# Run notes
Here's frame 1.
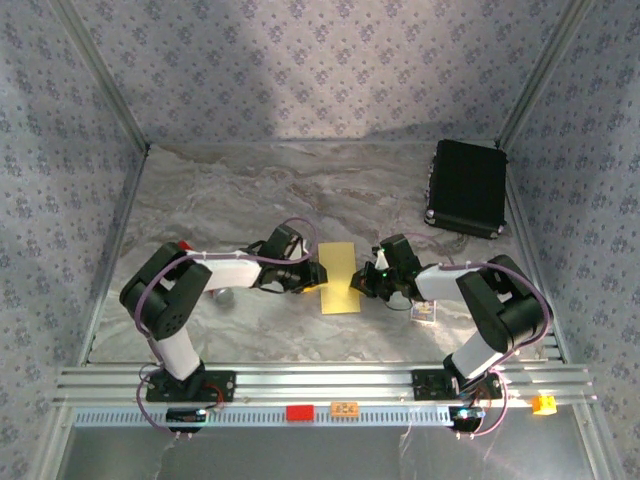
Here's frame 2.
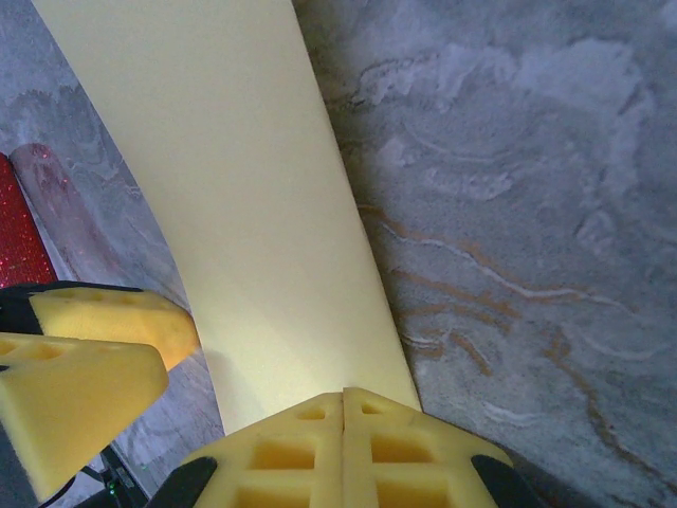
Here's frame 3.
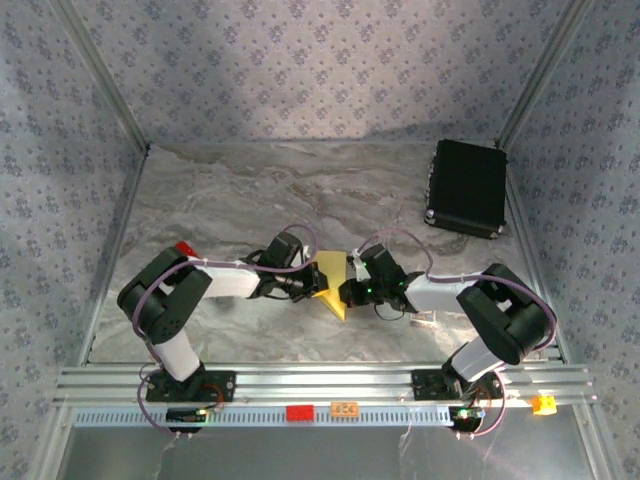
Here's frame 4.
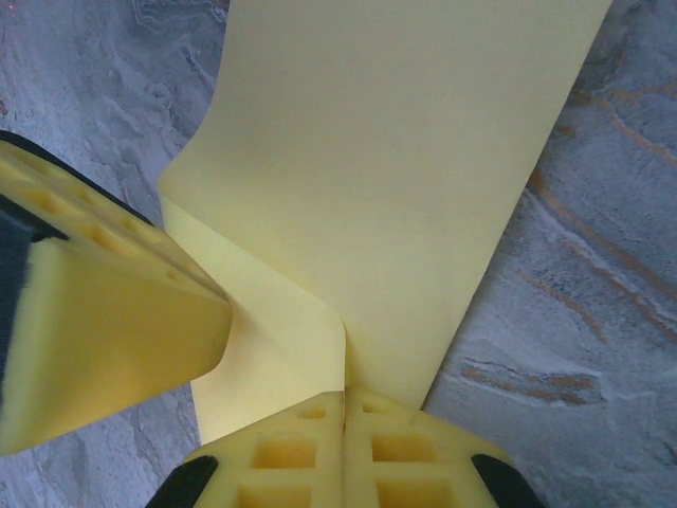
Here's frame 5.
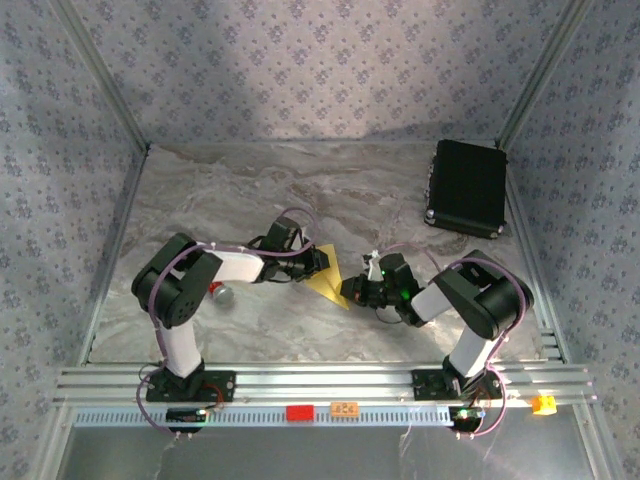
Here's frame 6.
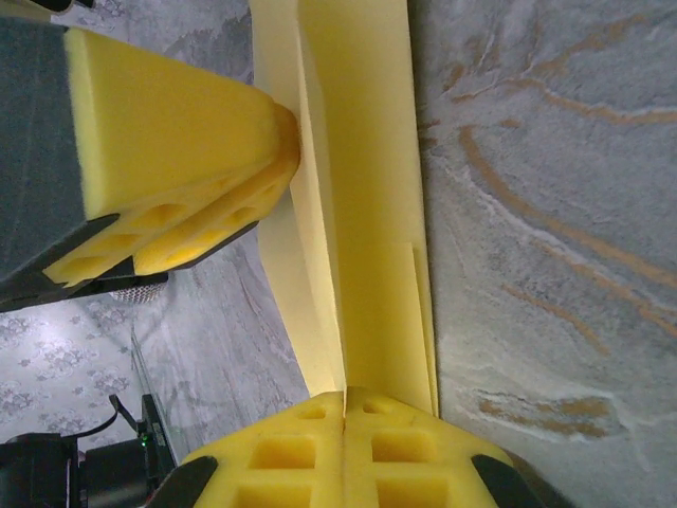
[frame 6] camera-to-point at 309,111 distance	0.10 meters.
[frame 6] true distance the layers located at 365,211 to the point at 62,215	0.06 meters.
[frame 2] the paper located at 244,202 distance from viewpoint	0.10 meters.
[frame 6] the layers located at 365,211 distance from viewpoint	0.09 meters.
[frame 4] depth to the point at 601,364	0.07 meters.
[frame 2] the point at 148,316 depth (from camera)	0.15 meters.
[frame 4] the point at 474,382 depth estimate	0.08 meters.
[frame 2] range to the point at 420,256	0.07 meters.
